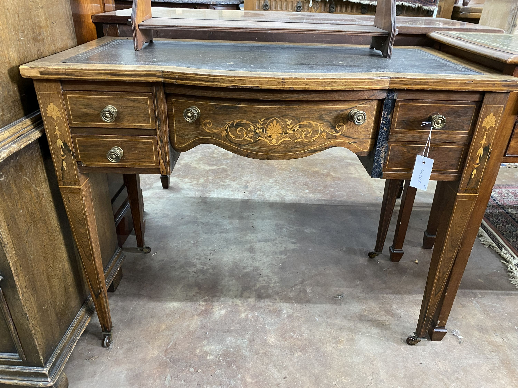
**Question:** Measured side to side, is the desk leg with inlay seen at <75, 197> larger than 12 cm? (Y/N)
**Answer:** N

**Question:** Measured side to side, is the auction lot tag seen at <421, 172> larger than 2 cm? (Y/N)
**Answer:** Y

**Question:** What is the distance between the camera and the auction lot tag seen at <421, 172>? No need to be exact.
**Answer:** About 108 cm

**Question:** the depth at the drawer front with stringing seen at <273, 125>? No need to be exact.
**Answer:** About 106 cm

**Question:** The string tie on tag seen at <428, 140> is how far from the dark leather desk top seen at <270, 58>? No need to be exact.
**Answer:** About 41 cm

